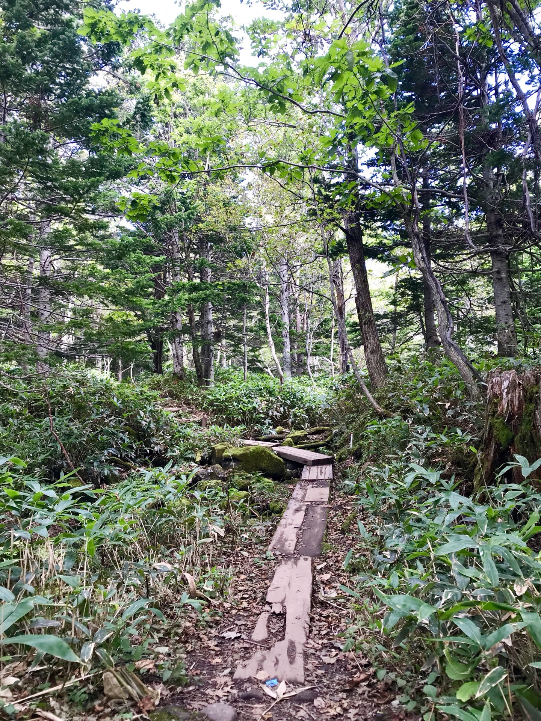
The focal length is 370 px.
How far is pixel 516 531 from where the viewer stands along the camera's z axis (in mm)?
2385

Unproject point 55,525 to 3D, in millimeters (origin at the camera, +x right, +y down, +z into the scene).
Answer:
(-2648, 2030, 4598)

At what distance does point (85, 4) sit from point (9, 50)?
3.66 m

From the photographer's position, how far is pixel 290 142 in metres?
9.82

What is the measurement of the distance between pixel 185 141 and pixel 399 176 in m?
5.41

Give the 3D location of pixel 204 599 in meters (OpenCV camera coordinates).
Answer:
(-0.57, 2.06, 3.22)

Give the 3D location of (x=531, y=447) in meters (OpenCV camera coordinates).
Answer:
(2.29, 0.77, 3.28)

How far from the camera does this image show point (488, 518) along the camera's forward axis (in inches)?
97.3

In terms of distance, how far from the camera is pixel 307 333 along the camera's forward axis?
18.5 metres

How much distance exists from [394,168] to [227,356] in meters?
18.2

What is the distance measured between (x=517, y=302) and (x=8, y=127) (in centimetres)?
1085

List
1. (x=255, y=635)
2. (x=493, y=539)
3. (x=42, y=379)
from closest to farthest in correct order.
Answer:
(x=493, y=539), (x=255, y=635), (x=42, y=379)

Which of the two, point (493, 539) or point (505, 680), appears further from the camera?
point (493, 539)

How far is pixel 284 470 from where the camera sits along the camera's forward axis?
7.12m

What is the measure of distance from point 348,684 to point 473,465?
95.6 inches

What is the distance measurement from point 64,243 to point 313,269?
40.5 feet

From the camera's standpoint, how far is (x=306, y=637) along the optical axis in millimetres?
2711

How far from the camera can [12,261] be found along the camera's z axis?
10.7 m

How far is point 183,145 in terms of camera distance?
7031 millimetres

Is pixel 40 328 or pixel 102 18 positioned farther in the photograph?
pixel 40 328

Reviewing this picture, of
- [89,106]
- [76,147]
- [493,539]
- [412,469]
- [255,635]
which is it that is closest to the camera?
[493,539]

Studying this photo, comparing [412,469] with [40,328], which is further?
[40,328]

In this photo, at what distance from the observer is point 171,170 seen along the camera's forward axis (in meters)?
4.98
